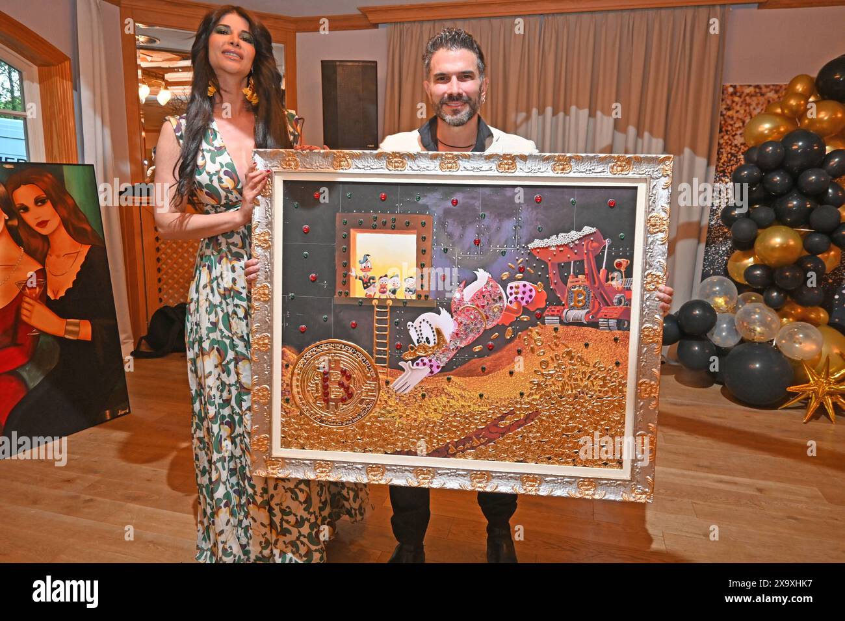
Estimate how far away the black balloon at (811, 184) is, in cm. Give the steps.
Edges: (796, 182), (830, 181)
True size ≈ 21.7 cm
Apparent size = sqrt((830 - 796)^2 + (182 - 181)^2) = 34 px
Focal length ≈ 560 px
Distance from the camera = focal length * true size / apparent size = 560 * 21.7 / 34 = 357.4 cm
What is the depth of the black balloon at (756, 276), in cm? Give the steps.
Edges: (743, 276), (772, 276)
True size ≈ 19.8 cm
Apparent size = 772 - 743 = 29 px
Distance from the camera = focal length * true size / apparent size = 560 * 19.8 / 29 = 382.3 cm
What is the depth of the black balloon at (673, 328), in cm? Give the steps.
Edges: (671, 314), (671, 345)
True size ≈ 22.9 cm
Apparent size = 345 - 314 = 31 px
Distance from the camera = focal length * true size / apparent size = 560 * 22.9 / 31 = 413.7 cm
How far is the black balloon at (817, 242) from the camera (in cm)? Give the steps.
Edges: (803, 243), (831, 243)
True size ≈ 18.4 cm
Apparent size = 831 - 803 = 28 px
Distance from the camera = focal length * true size / apparent size = 560 * 18.4 / 28 = 368.0 cm
